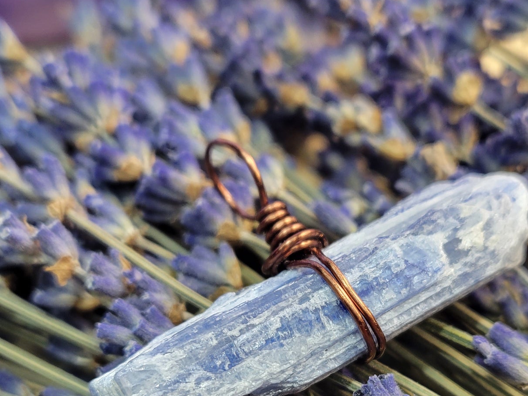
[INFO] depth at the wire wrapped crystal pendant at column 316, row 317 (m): 0.117
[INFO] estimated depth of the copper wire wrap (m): 0.121
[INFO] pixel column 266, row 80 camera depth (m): 0.156
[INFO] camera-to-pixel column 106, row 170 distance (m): 0.139
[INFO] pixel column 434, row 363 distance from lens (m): 0.131
